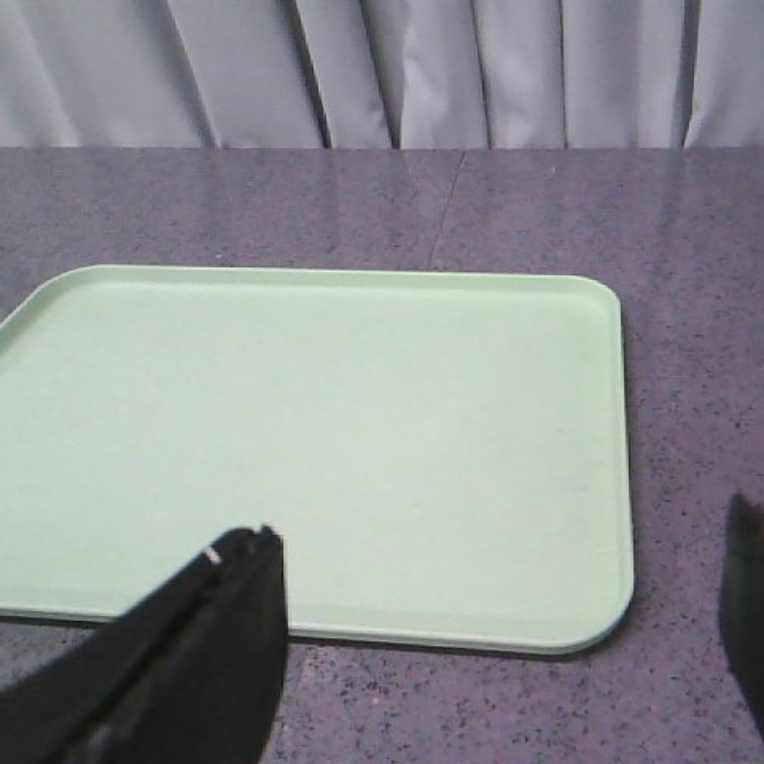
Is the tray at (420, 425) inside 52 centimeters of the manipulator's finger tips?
yes
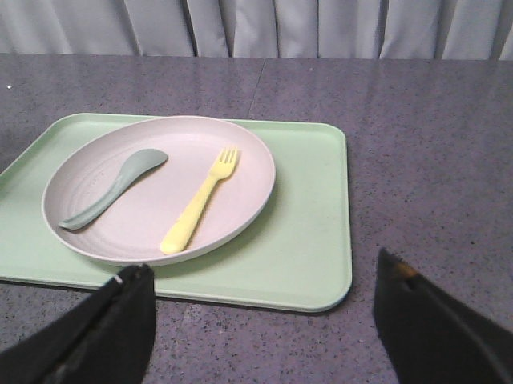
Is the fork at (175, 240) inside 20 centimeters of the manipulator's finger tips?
no
